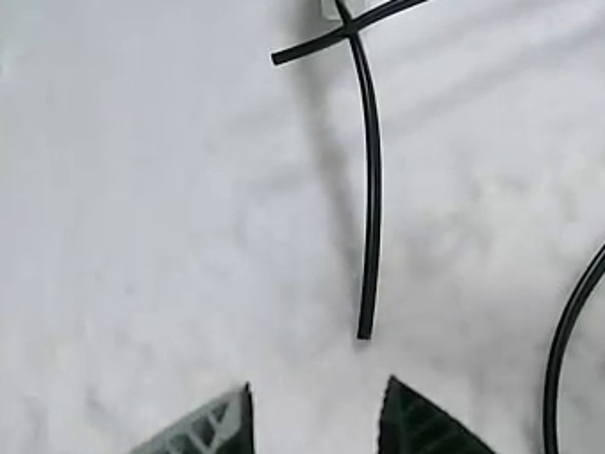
[request] Distance from camera to point [102, 159]: does it exceed 7.7 in? Answer in JSON.
[reply] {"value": true}
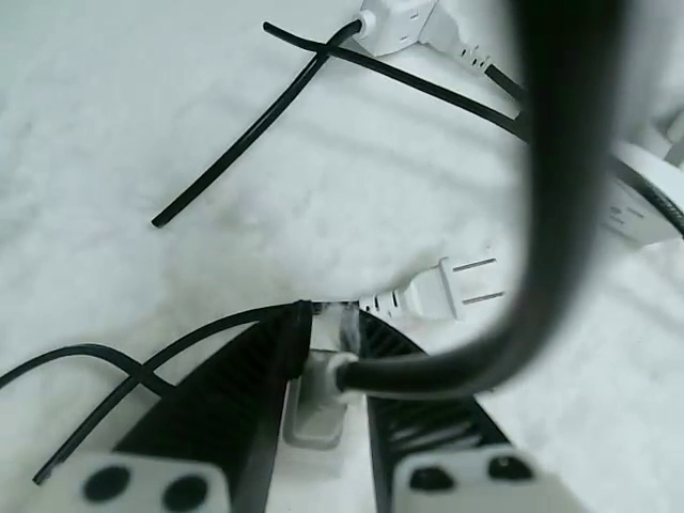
[request] Distance from camera to the small white outlet block at [311, 410]: does it exceed 11 in? Answer in JSON.
[reply] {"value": false}
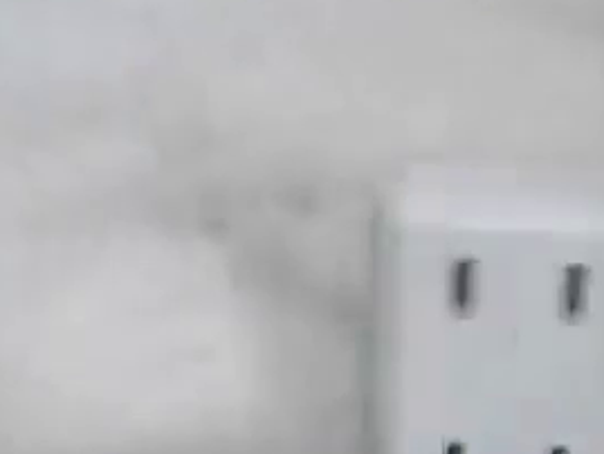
[request] Distance from camera to point [317, 416]: does it exceed 3 in? Answer in JSON.
[reply] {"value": true}
